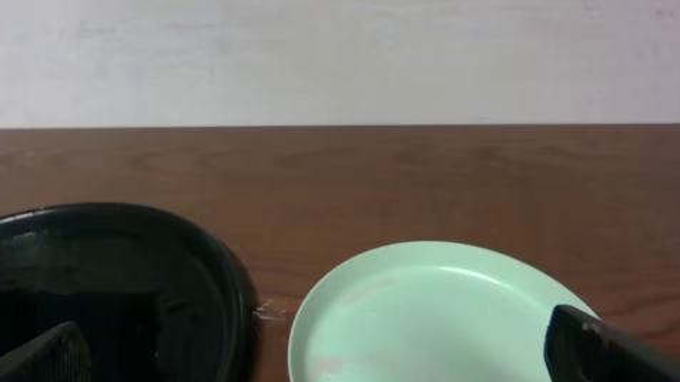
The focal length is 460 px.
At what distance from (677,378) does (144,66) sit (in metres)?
0.64

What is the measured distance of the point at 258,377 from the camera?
0.946 ft

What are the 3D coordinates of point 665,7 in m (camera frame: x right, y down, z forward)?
(0.343, -0.194, 0.511)

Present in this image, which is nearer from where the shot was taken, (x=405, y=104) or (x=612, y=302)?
(x=612, y=302)

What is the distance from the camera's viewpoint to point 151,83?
0.61m

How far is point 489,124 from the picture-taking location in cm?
59.5

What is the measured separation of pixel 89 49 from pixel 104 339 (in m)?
0.44

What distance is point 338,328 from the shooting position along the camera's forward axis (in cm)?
30.5

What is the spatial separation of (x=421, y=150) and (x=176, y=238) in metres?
0.29

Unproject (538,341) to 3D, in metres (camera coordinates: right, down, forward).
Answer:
(0.121, 0.092, 0.294)

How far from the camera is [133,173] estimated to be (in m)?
0.53

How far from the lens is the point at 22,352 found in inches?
2.91

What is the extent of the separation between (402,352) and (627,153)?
1.252 ft

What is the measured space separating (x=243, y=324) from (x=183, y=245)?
0.11 meters

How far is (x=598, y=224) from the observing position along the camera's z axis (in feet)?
1.35

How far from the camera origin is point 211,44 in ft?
1.88

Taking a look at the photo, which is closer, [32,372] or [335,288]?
[32,372]

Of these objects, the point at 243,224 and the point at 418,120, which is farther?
the point at 418,120

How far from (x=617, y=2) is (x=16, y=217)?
25.66 inches

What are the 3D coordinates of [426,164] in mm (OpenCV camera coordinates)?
(94, -29, 516)

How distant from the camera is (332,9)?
0.54 m

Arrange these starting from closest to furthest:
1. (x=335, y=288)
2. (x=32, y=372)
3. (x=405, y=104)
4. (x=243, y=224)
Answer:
(x=32, y=372)
(x=335, y=288)
(x=243, y=224)
(x=405, y=104)

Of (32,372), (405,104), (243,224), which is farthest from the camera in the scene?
(405,104)
